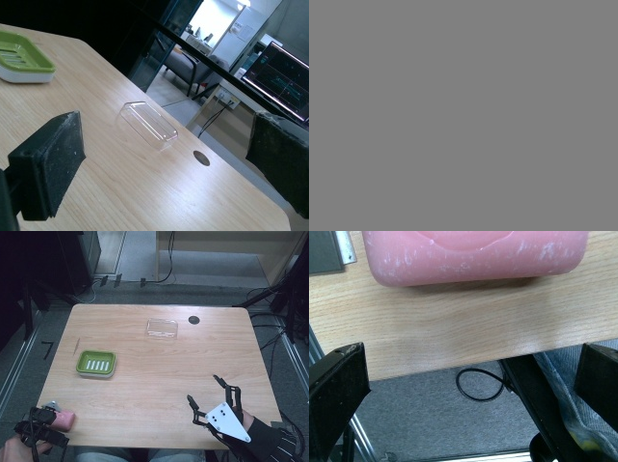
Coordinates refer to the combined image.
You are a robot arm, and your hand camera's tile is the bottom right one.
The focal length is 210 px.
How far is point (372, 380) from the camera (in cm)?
12.8
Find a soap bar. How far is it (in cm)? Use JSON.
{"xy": [476, 255], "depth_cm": 6.9}
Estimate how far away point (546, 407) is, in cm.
28.1
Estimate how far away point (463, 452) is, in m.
0.940
